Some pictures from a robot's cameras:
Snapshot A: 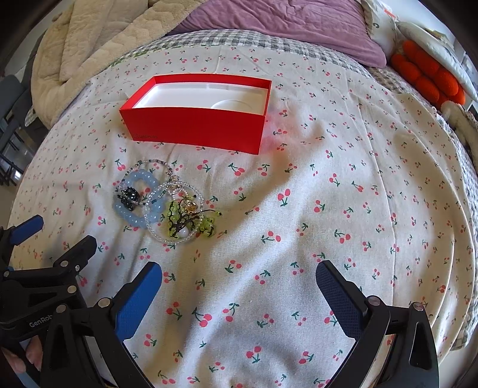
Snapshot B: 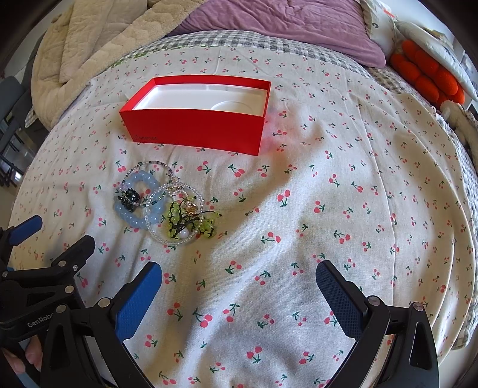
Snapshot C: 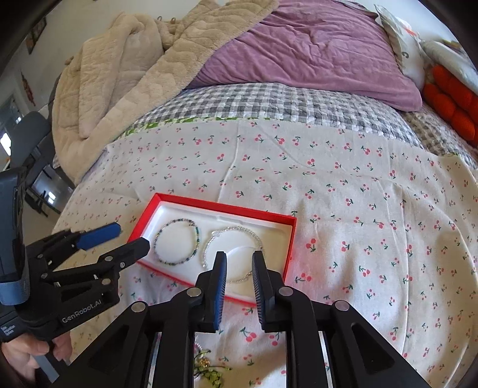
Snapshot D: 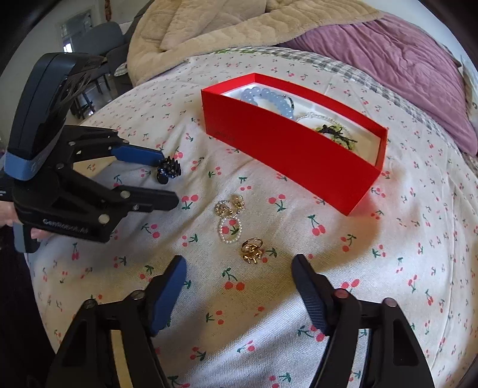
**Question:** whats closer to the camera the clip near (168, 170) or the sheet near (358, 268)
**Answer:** The sheet.

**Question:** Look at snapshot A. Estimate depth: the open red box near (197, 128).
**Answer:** 18.6 cm.

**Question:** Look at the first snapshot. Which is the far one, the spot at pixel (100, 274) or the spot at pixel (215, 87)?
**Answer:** The spot at pixel (215, 87).

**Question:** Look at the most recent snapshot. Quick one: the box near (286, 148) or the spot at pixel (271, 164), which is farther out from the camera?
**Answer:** The spot at pixel (271, 164).

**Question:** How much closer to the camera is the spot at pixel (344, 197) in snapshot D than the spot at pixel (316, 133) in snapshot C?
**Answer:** 15.1 cm.

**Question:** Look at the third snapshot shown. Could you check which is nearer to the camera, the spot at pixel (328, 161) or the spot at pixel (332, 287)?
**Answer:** The spot at pixel (332, 287).

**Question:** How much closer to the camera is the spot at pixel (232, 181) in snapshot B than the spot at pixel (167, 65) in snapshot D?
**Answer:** 23.1 cm.

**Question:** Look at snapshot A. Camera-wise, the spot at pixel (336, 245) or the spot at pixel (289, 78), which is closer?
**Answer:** The spot at pixel (336, 245).

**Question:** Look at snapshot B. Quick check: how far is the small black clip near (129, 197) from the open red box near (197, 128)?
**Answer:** 10.8 cm.

